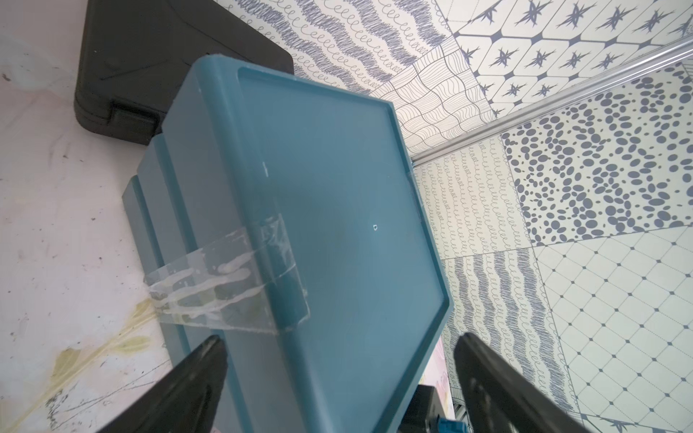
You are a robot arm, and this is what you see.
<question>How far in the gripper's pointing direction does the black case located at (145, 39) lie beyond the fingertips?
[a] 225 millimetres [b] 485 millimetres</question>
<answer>a</answer>
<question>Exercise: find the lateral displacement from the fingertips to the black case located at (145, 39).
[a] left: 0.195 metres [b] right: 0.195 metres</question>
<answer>a</answer>
